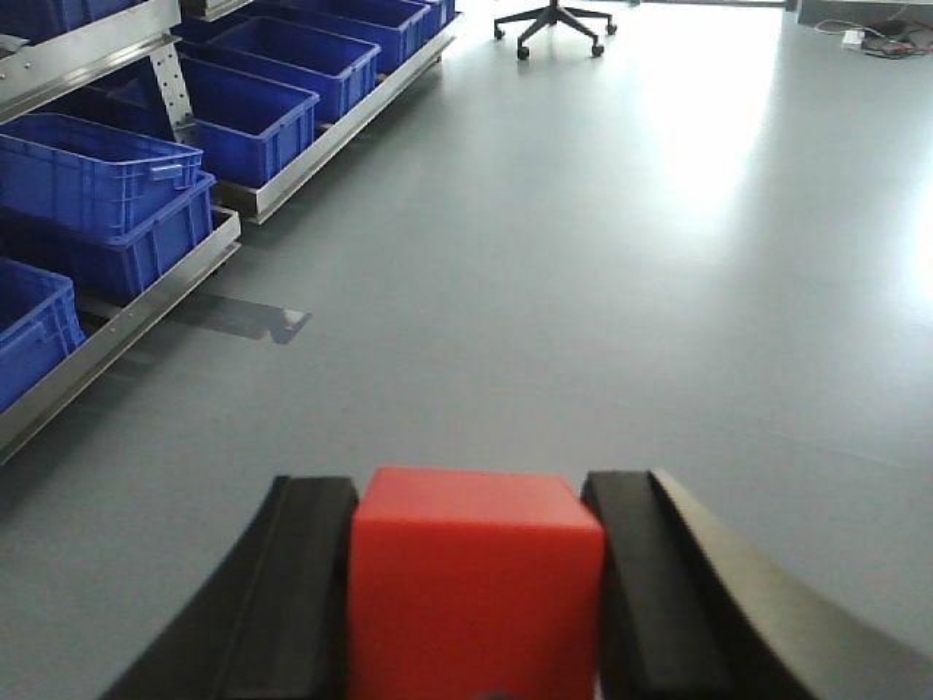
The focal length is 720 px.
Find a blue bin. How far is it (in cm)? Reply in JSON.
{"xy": [40, 331], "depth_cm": 134.8}
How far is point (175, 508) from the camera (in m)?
1.413
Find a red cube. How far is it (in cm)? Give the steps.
Location: (477, 565)
Edge pixels: (350, 583), (599, 583)
Size in the image = 599 − 350 = 249 px
Physical size ≈ 3.4 cm
Distance from the camera = focal length × physical size / size in the image = 720 × 3.4 / 249 = 9.8 cm
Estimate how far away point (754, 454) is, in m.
1.447
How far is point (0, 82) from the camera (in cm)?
121.9
